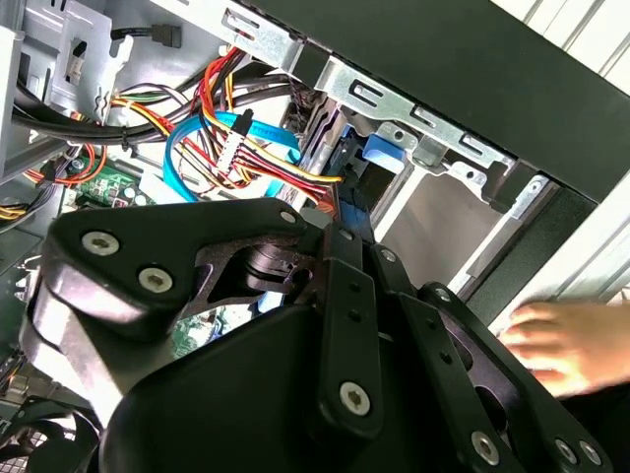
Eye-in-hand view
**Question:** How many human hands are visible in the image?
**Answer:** One human hand is visible.

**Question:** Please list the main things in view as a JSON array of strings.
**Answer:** ["black robotic gripper", "open computer case", "bundled multicoloured wires", "blue flat cable", "green circuit board", "black fan", "human hand"]

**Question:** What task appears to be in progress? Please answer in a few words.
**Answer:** Robotic work inside an open computer case.

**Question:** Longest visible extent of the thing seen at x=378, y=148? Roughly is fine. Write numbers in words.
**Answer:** Seventeen millimetres

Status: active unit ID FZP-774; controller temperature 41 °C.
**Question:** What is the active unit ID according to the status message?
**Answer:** The active unit ID is FZP-774.

